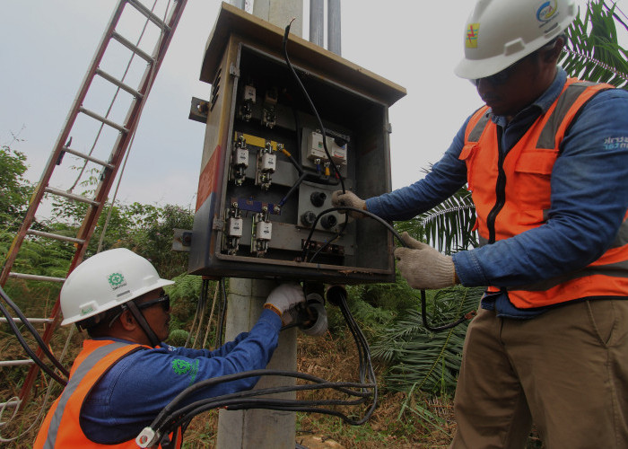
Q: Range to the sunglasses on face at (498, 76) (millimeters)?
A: approximately 1075 mm
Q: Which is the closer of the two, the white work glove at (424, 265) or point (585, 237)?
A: point (585, 237)
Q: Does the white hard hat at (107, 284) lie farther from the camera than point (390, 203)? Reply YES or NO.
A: NO
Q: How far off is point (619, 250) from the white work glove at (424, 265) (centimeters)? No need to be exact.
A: approximately 42 cm
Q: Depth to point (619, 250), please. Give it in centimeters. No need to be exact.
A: approximately 97 cm
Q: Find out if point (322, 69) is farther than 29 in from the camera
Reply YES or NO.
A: YES
